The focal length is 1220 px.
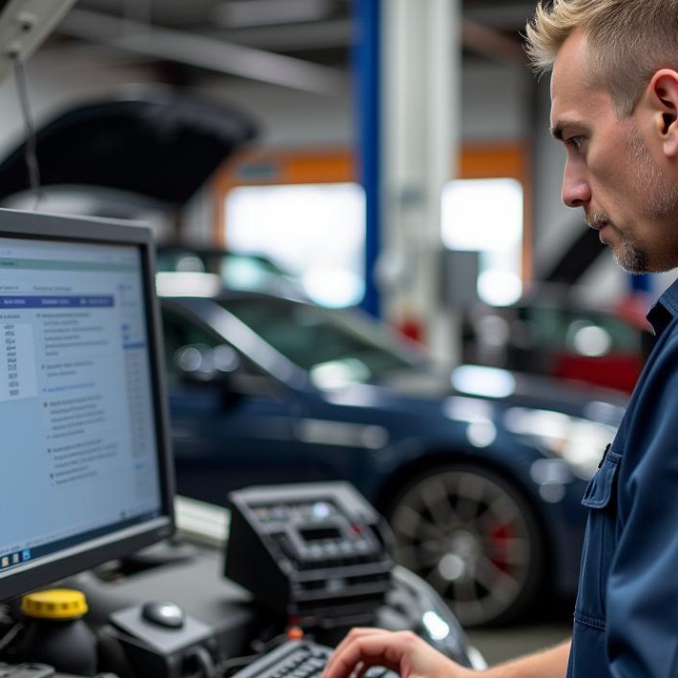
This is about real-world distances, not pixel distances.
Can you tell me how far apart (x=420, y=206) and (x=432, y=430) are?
3.19m

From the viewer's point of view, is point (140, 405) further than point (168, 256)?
No

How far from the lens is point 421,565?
493cm

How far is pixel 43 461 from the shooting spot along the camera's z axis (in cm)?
153

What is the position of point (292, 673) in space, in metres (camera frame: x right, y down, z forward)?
(-0.06, 0.43, 1.56)

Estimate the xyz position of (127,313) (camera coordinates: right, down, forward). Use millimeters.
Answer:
(-305, -37, 1767)

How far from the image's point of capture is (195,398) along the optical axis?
5.13 m

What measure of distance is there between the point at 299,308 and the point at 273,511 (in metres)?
3.56

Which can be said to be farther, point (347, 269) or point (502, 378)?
point (347, 269)

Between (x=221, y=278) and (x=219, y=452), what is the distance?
171 cm

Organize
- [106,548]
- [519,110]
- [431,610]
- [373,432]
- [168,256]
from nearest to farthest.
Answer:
[106,548]
[431,610]
[373,432]
[168,256]
[519,110]

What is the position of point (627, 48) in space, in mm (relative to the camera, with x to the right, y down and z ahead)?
(277, -279, 1176)

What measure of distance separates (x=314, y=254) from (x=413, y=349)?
1367 centimetres

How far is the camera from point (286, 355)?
5.26 meters

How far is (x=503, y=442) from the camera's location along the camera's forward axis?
4812 mm

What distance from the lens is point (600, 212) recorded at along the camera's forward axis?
4.08 ft

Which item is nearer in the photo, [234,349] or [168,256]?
[234,349]

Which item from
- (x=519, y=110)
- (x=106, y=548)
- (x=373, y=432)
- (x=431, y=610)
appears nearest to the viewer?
(x=106, y=548)

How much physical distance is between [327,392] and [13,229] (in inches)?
142

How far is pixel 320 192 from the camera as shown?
1896cm

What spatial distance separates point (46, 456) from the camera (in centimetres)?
153

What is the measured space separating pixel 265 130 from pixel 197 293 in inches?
541

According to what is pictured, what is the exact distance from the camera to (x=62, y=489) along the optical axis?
1.57m
